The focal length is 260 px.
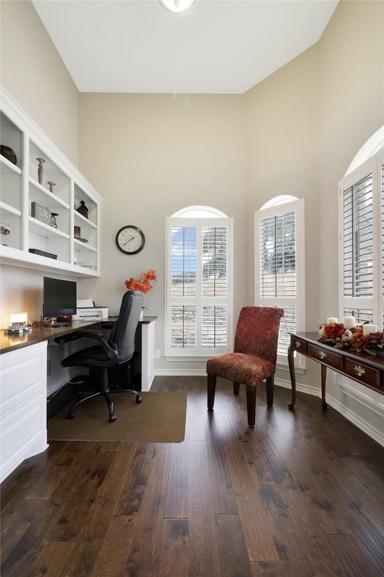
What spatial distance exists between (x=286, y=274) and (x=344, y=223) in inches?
34.6

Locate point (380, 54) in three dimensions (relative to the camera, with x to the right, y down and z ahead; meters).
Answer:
(1.46, -1.81, 2.03)

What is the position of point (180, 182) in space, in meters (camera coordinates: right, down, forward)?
(-0.16, -1.50, 3.72)

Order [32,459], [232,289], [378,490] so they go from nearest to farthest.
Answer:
[378,490]
[32,459]
[232,289]

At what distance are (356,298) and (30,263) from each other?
2893 millimetres

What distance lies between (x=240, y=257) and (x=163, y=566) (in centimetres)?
317

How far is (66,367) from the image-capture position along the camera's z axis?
3.44 m

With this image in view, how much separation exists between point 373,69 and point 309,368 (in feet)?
9.33

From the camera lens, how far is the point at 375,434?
2.03 metres

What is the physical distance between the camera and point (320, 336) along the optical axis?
2203 mm

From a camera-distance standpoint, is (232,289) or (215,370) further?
(232,289)

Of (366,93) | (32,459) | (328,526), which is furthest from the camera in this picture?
(366,93)

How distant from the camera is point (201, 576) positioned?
105cm

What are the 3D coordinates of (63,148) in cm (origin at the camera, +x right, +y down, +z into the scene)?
(-161, -176, 330)

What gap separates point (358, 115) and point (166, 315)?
2.98 meters

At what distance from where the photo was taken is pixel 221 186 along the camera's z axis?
371 cm

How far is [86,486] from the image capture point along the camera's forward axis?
60.7 inches

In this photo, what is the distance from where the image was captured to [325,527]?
4.17 feet

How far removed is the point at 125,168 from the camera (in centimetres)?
374

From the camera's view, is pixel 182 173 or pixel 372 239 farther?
pixel 182 173

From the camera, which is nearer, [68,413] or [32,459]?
[32,459]

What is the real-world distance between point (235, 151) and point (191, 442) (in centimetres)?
360

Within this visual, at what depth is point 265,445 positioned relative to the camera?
1964mm
